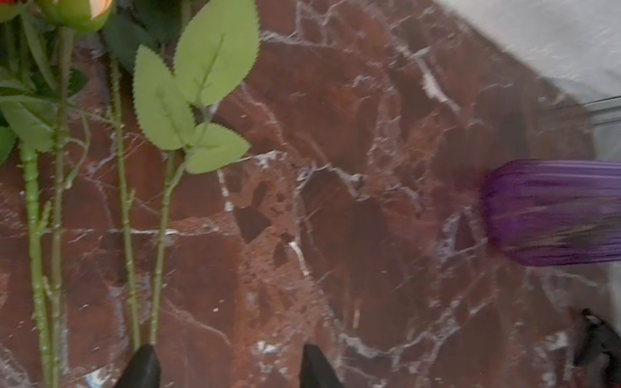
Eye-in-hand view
Measured from the camera, the point at 594,39 is 61.0 cm away.
Of the two, the point at 15,7 and the point at 118,151, the one nearest the camera is the point at 15,7.
Looking at the point at 589,358 and the point at 16,234, what sits nearer the lens is the point at 16,234.
Straight-line distance, the point at 589,358 to the point at 594,39: 38.1 cm.
Looking through the camera, the point at 124,39 is about 21.5 cm away.
The 3D distance between the point at 599,124 and the point at 124,39 comes to 82.4 cm.
Along the camera's viewing axis, the point at 599,124 is 79.4 cm out.
